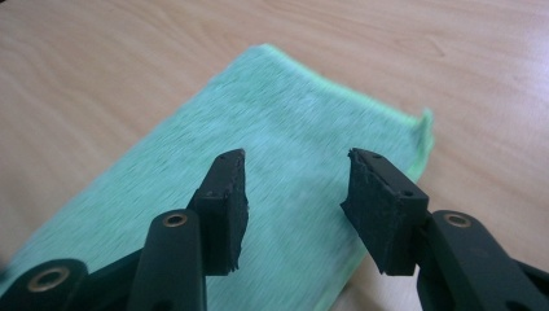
Which one is closer to the lens, the point at 526,26 or the towel at 259,195, in this image?
Options: the point at 526,26 | the towel at 259,195
the towel at 259,195
What depth would a depth sensor at the camera report for the point at 130,183?
Options: 0.083 m | 0.154 m
0.154 m
does the point at 36,257 sit further than 0.05 m away from the lens
Options: Yes | No
Yes
Relative to the camera, is the point at 444,16 nearer than the point at 212,153?
Options: Yes | No
No
what depth is the point at 113,79 at
Options: 0.214 m | 0.435 m | 0.105 m | 0.052 m
0.214 m
What is the true 3D distance from the point at 212,153 to the point at 130,183?
Options: 0.091 m | 0.049 m
0.049 m
How far is the point at 130,115 from where the picture was taken?
Options: 0.186 m | 0.102 m
0.186 m
